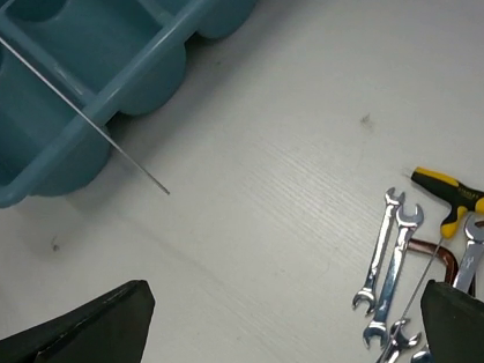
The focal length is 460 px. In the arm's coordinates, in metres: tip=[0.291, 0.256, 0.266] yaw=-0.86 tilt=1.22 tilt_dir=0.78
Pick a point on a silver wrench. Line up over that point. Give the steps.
Silver wrench: pixel (394, 202)
Going straight down, the gripper lands at: (349, 357)
Gap right in the picture ≈ 0.049 m
Gap up in the picture ≈ 0.137 m
Picture right, in the arm's axes = (cos(yaw), sin(yaw)) = (cos(-0.86), sin(-0.86)) = (0.652, -0.758)
Picture up, in the arm's axes = (-sin(yaw), cos(yaw)) = (0.758, 0.652)
Move = gap right * picture right + gap up * picture up = 0.049 * (0.652, -0.758) + 0.137 * (0.758, 0.652) = (0.136, 0.052) m
Goal = tip + move = (0.291, 0.256) + (0.136, 0.052) = (0.427, 0.308) m
Length of the move = sqrt(0.136^2 + 0.052^2) = 0.146 m
Already lined up (within 0.02 m)? 0.146 >= 0.02, so no
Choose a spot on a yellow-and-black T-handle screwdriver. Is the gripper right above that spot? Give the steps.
Yellow-and-black T-handle screwdriver: pixel (463, 199)
Going straight down, the gripper lands at: (349, 357)
Gap right in the picture ≈ 0.109 m
Gap up in the picture ≈ 0.129 m
Picture right, in the arm's axes = (cos(yaw), sin(yaw)) = (cos(-0.86), sin(-0.86)) = (0.652, -0.758)
Picture up, in the arm's axes = (-sin(yaw), cos(yaw)) = (0.758, 0.652)
Move = gap right * picture right + gap up * picture up = 0.109 * (0.652, -0.758) + 0.129 * (0.758, 0.652) = (0.169, 0.001) m
Goal = tip + move = (0.291, 0.256) + (0.169, 0.001) = (0.460, 0.257) m
Length of the move = sqrt(0.169^2 + 0.001^2) = 0.169 m
Lined up (within 0.02 m)? 0.169 >= 0.02, so no
